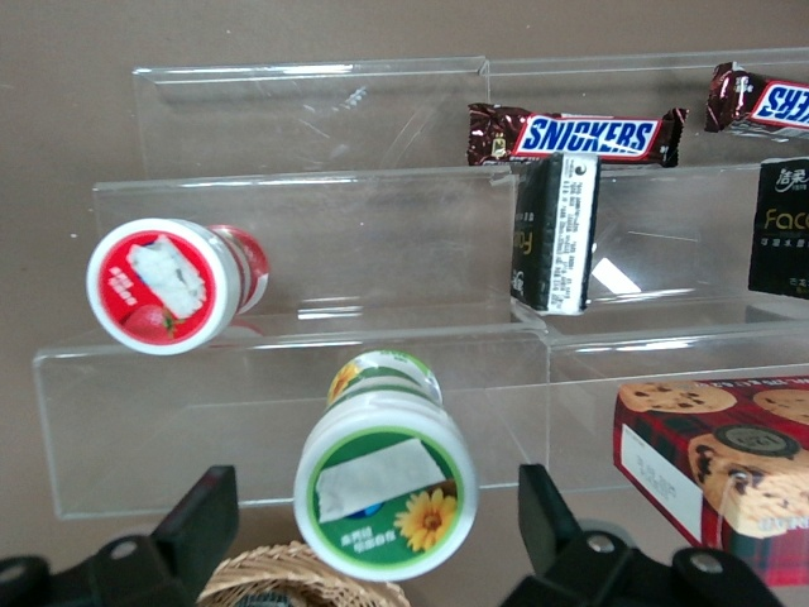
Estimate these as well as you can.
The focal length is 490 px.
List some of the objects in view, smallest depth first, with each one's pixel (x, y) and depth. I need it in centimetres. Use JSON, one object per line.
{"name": "white bottle green lid", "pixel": [386, 483], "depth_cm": 13.9}
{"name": "red cookie box", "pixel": [726, 462], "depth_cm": 15.6}
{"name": "white bottle red lid", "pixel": [156, 286], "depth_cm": 18.9}
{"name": "black small box", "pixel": [556, 201], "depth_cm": 22.3}
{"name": "clear acrylic display rack", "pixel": [486, 349], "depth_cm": 23.0}
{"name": "black small box", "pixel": [779, 264], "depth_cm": 26.2}
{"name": "Snickers bar", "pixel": [498, 134], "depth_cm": 31.5}
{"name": "Snickers bar", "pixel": [741, 101], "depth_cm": 31.7}

